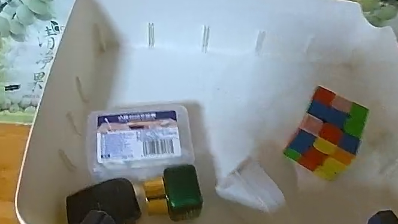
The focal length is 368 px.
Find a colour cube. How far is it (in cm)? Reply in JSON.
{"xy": [327, 133], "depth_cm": 29.7}
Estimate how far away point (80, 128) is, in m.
0.317
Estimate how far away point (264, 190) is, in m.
0.287
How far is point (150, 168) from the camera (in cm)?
28.3
